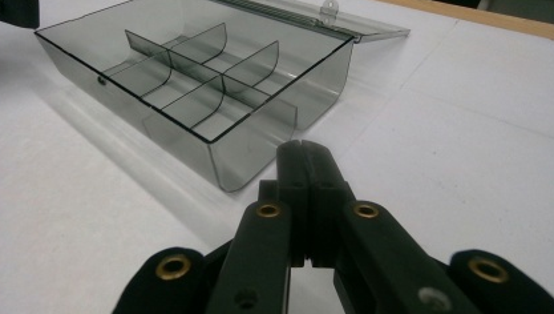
For this photo, is the surface at (420, 229) or the surface at (404, 141) closer to the camera? Use a full sentence.
When the surface at (420, 229) and the surface at (404, 141) are compared by distance to the camera, the closer is the surface at (420, 229).

Find the distance between the surface at (371, 53) and the camera. Answer in cm. Use a full sentence.
In this image, the depth of the surface at (371, 53) is roughly 25.3 cm.

How far from the camera would you say the surface at (39, 216) is (cm)? Use a full sentence.
The range from the camera to the surface at (39, 216) is 14.8 cm.

Quick one: the surface at (538, 147) nearer the lens than the surface at (180, 76)?
yep

how far the surface at (39, 216) from the surface at (404, 141)
Answer in cm. Use a full sentence.
The straight-line distance between the surface at (39, 216) and the surface at (404, 141) is 20.8 cm.

What's the straight distance from the surface at (180, 76) over to the surface at (371, 53) (cm)? Use a full sentence.
Taking depth into account, the surface at (180, 76) and the surface at (371, 53) are 16.3 cm apart.

Q: distance between the surface at (538, 147) and the surface at (420, 229) (cm)? Use a full sentence.
Taking depth into account, the surface at (538, 147) and the surface at (420, 229) are 10.4 cm apart.

